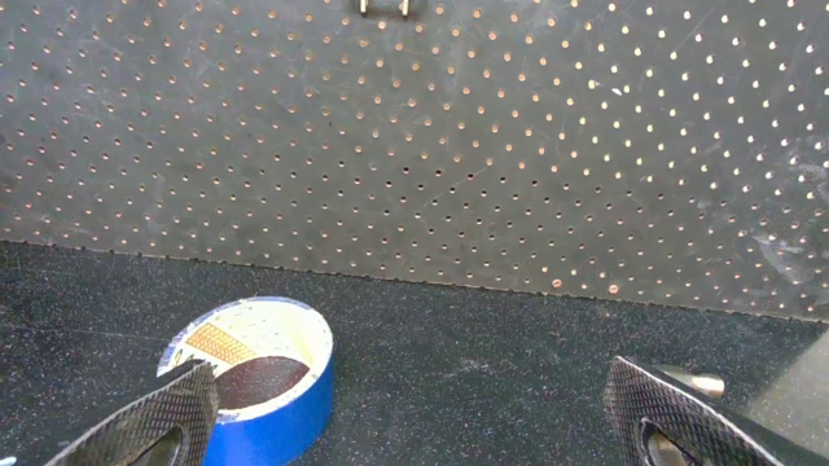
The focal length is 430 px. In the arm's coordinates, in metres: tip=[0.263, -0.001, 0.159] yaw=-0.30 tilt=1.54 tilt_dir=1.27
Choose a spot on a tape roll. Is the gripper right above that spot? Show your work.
Tape roll: at (249, 376)
Where the gripper would land: below the image
Gap right in the image ≈ -0.097 m
Gap up in the image ≈ 0.121 m
Image right, in the arm's axes = (cos(yaw), sin(yaw)) = (cos(-0.30), sin(-0.30)) = (0.955, -0.296)
Image up, in the arm's axes = (-sin(yaw), cos(yaw)) = (0.296, 0.955)
Move = gap right × image right + gap up × image up = -0.097 × (0.955, -0.296) + 0.121 × (0.296, 0.955) = (-0.057, 0.144) m
New position = tip + move = (0.263, -0.001) + (-0.057, 0.144) = (0.206, 0.143) m
Distance to move = √((-0.057)² + 0.144²) = 0.155 m
Lined up (within 0.02 m)? 0.155 ≥ 0.02, so no
